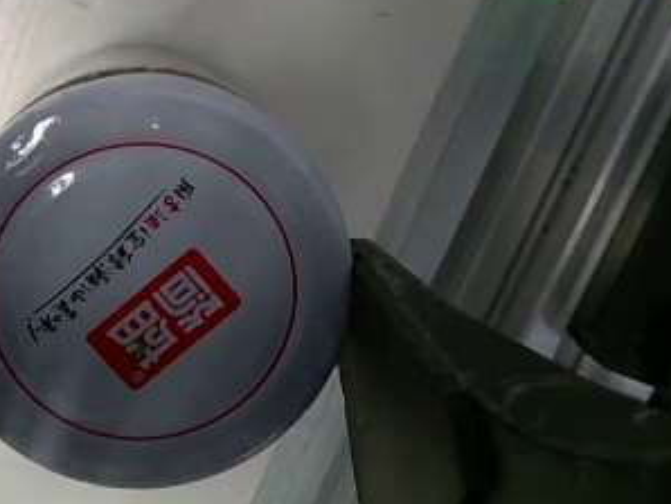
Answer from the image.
<question>Which is closest to the camera between the point at (210, 174) and the point at (332, 34)?</question>
<answer>point at (210, 174)</answer>
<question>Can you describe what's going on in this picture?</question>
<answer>A round, shiny grey lid or container top with a thin red ring, a red logo and some handwritten-style characters sits on a pale surface. A dark gripper part reaches in from the lower right up to its edge. Metallic rails or strips run diagonally along the right side.</answer>
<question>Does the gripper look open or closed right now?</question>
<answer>I can't tell for sure, because only part of the dark gripper is clearly in view.</answer>
<question>Tell me the distance from the viewpoint to the jar at (140, 302). Report lengths in mm. Digits only.</question>
<answer>121</answer>
<question>distance camera the point at (183, 118)
Report lengths in mm. Digits only.</question>
<answer>118</answer>
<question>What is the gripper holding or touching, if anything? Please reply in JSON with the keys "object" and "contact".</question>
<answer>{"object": "round grey lid with a red logo", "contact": "appears to be touching its edge"}</answer>
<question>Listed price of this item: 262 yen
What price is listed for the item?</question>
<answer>The listed price is 262 yen.</answer>
